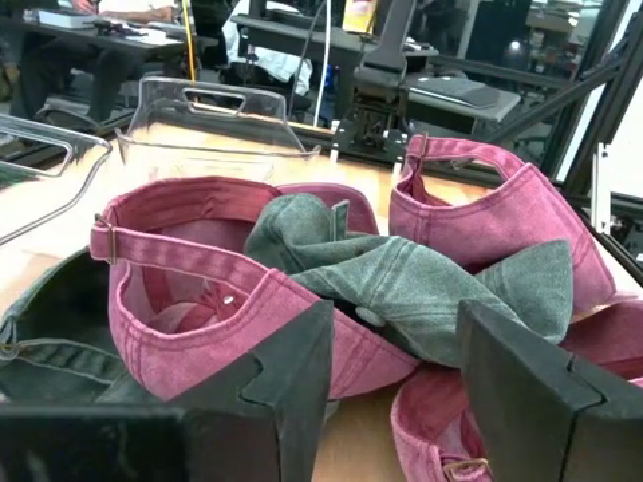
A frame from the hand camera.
Find the distance between the surface at (204, 23) and the camera. No need to be exact. 289 centimetres
how far the surface at (204, 23) from the surface at (342, 67)
No need to be exact. 208 centimetres
The surface at (192, 126) is how far from the camera? No need to be exact. 77 centimetres
What's the camera's distance to the surface at (342, 67)? No need to be exact. 122 centimetres
For this image, determine the depth of the surface at (434, 90). No need to be exact. 116 centimetres
What's the spatial distance between the surface at (626, 256) and the surface at (498, 226)? No need to be exact. 47 centimetres
